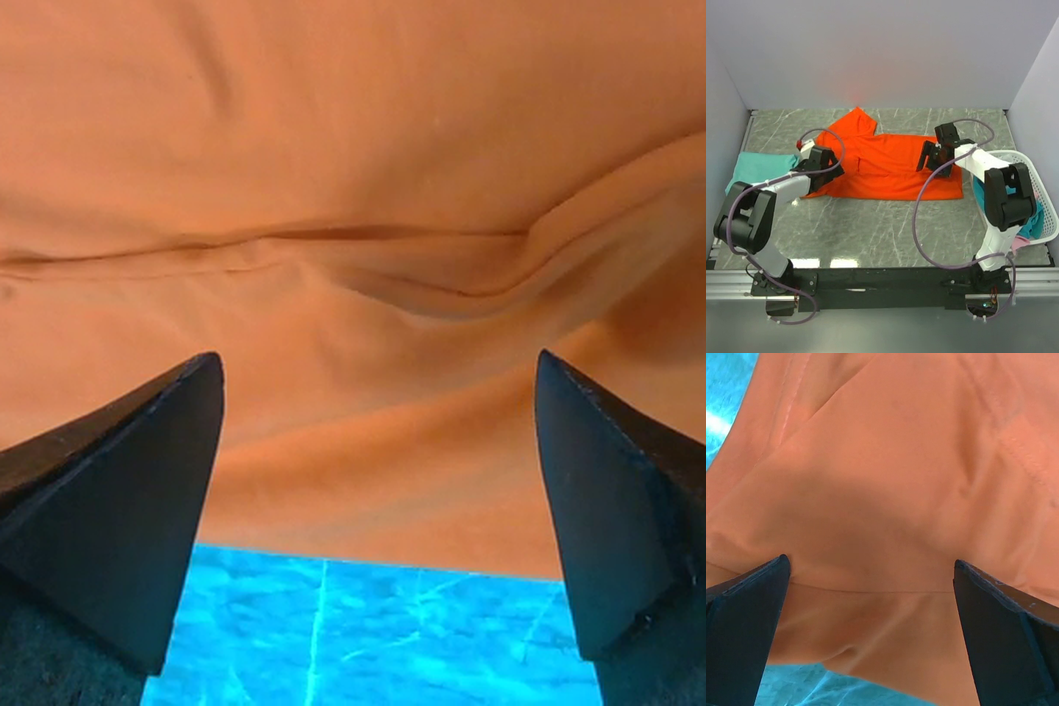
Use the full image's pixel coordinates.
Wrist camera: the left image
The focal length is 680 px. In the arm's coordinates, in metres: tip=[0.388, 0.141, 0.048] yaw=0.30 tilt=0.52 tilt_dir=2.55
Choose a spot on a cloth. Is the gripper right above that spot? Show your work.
Cloth: at (421, 274)
Going straight down, the gripper lands at: (425, 300)
Gap right in the picture ~ -0.001 m
Gap up in the picture ~ 0.008 m
Picture right, in the arm's axes = (cos(yaw), sin(yaw)) = (cos(0.30), sin(0.30)) = (0.955, 0.296)
Picture up, in the arm's axes = (-sin(yaw), cos(yaw)) = (-0.296, 0.955)
Move = gap right * picture right + gap up * picture up = -0.001 * (0.955, 0.296) + 0.008 * (-0.296, 0.955) = (-0.003, 0.007) m
New position = tip + move = (0.388, 0.141) + (-0.003, 0.007) = (0.385, 0.148) m
Length of the move = sqrt((-0.003)**2 + 0.007**2) = 0.008 m
Lined up (within 0.02 m)? 0.008 < 0.02, so yes
